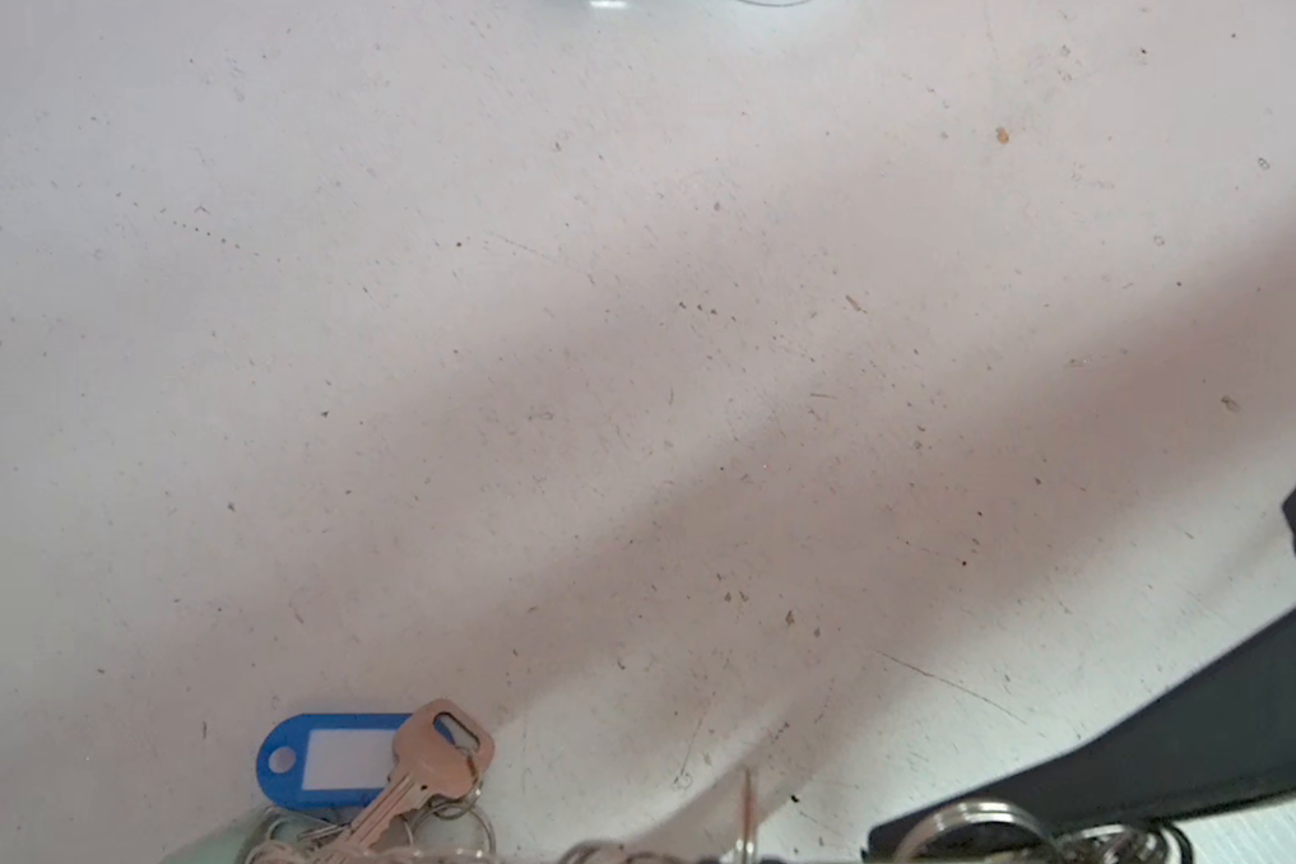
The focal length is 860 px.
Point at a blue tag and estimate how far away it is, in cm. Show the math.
Location: (323, 755)
Opposite edges: (256, 762), (393, 762)
Size in the image = 393 − 256 = 137 px
Physical size ≈ 3.4 cm
Depth = focal length × physical size / size in the image = 860 × 3.4 / 137 = 21.3 cm
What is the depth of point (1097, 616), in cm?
28.7
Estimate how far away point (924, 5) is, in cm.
38.4
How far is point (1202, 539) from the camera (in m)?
0.30
